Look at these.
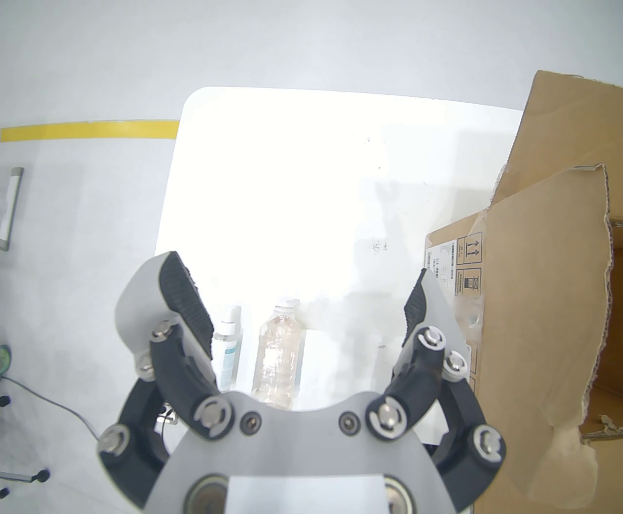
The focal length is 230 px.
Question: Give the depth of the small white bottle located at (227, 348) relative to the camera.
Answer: 0.38 m.

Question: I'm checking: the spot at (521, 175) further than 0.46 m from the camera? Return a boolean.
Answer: False

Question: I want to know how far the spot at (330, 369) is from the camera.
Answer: 0.39 m.

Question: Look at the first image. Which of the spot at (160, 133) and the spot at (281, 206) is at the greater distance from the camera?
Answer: The spot at (160, 133).

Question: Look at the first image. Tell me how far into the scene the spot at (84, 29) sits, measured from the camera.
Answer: 1.22 m.

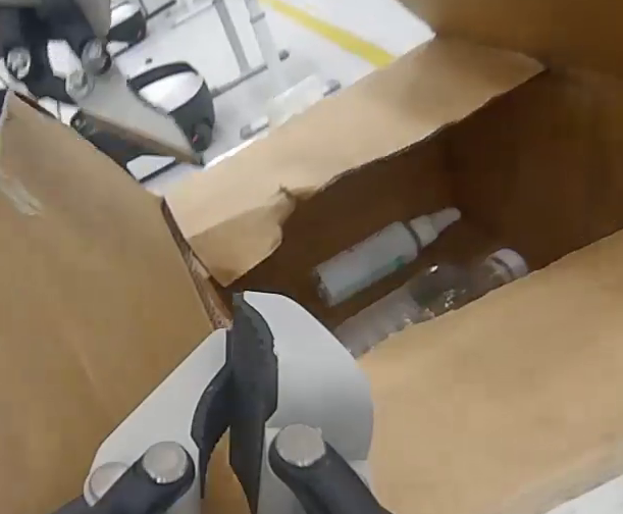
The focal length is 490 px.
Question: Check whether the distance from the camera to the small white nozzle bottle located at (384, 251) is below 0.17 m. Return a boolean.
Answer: False

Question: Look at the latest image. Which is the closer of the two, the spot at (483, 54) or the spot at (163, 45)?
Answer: The spot at (483, 54).

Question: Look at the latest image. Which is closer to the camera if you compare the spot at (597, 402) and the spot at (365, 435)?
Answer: The spot at (365, 435).

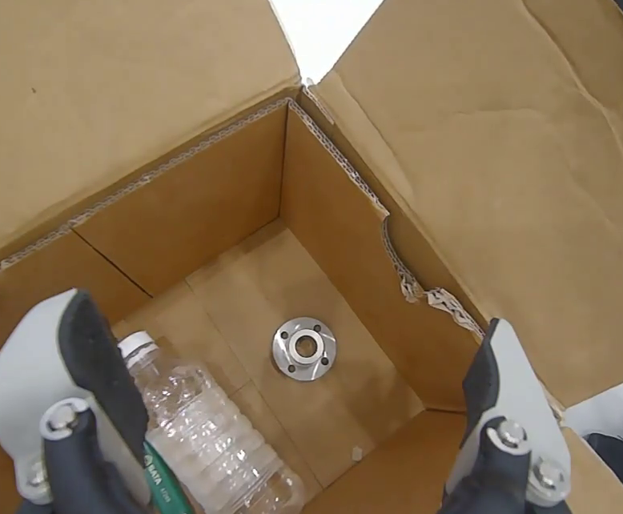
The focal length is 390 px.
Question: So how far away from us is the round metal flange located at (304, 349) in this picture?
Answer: 0.33 m.

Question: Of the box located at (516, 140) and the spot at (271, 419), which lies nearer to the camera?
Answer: The box located at (516, 140).

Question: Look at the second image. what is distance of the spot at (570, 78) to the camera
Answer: 0.30 m.

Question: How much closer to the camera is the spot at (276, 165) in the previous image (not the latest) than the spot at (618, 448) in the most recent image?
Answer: 0.58 m.

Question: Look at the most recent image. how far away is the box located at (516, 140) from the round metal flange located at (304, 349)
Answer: 0.22 m.

